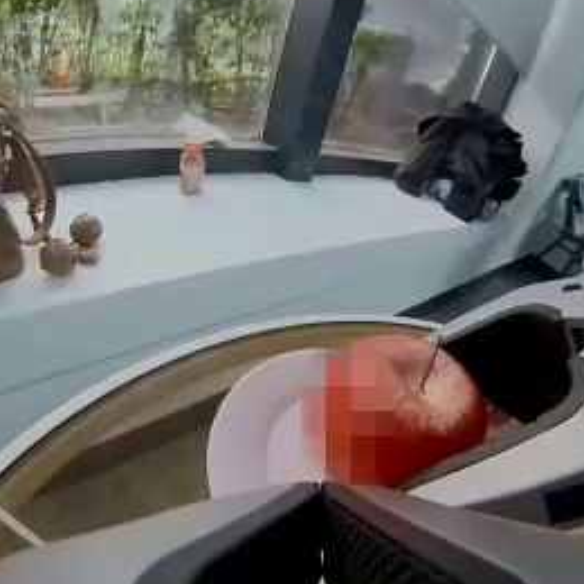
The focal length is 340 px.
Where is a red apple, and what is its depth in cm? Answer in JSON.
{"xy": [378, 425], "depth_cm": 12.7}
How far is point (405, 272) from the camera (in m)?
0.832
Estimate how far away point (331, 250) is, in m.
0.550
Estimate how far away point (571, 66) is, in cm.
92.8
